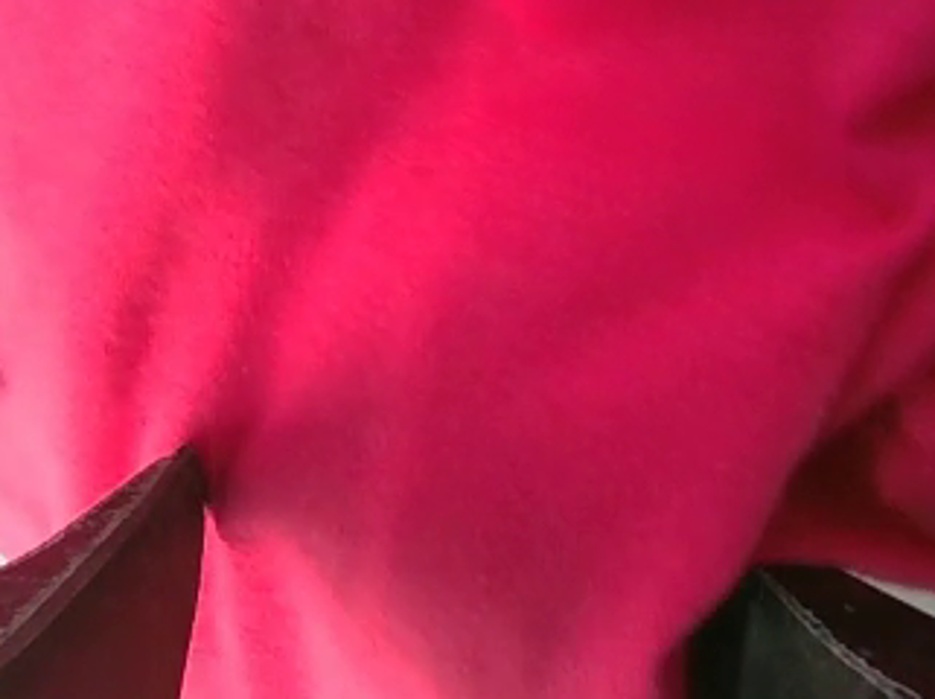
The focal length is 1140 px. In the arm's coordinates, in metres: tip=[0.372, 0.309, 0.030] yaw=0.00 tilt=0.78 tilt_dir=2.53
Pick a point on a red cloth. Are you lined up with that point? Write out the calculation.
Red cloth: pixel (648, 109)
Spot straight below the gripper: (416, 482)
Offset right in the picture ≈ 0.032 m
Offset up in the picture ≈ 0.057 m
Picture right, in the arm's axes = (cos(yaw), sin(yaw)) = (cos(0.00), sin(0.00)) = (1.000, 0.000)
Picture up, in the arm's axes = (-sin(yaw), cos(yaw)) = (0.000, 1.000)
Move = offset right × picture right + offset up × picture up = 0.032 × (1.000, 0.000) + 0.057 × (0.000, 1.000) = (0.032, 0.057) m
Goal = tip + move = (0.372, 0.309) + (0.032, 0.057) = (0.404, 0.366) m
Distance to move = √(0.032² + 0.057²) = 0.065 m
Lined up (within 0.02 m)? 0.065 ≥ 0.02, so no
